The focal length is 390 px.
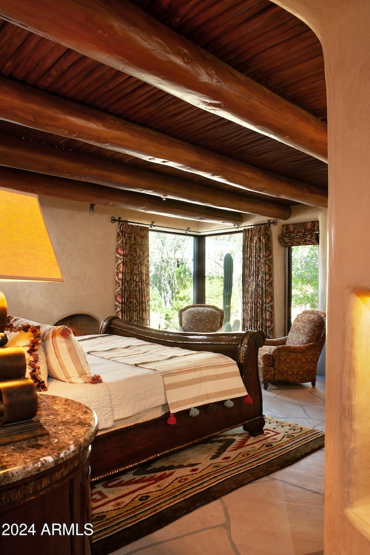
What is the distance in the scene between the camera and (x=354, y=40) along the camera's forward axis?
3.89ft

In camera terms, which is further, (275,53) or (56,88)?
(56,88)

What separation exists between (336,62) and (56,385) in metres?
2.21

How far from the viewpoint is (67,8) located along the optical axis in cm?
176

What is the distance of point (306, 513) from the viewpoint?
7.59 ft

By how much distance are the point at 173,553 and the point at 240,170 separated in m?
3.56

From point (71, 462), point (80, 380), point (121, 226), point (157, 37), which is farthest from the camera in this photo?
point (121, 226)

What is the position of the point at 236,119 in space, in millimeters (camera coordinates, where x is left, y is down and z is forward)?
(-347, -1072, 2668)

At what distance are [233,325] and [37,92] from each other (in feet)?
17.8

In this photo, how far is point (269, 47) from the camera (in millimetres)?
2303

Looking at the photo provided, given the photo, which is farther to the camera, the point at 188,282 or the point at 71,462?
the point at 188,282

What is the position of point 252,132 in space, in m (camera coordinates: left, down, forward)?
(-0.62, -1.33, 3.61)

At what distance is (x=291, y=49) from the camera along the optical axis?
2314 mm

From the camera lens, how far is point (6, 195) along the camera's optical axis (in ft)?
3.74

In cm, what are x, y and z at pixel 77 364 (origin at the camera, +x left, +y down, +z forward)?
(70, 56, 255)

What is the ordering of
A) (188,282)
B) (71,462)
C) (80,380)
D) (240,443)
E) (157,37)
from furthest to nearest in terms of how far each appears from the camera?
(188,282)
(240,443)
(80,380)
(157,37)
(71,462)

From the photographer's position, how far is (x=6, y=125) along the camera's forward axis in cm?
344

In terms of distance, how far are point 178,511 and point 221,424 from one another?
1029 millimetres

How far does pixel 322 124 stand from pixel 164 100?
1.33 metres

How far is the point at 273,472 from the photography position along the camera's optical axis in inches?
110

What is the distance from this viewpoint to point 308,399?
4645mm

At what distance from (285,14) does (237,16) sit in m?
0.24
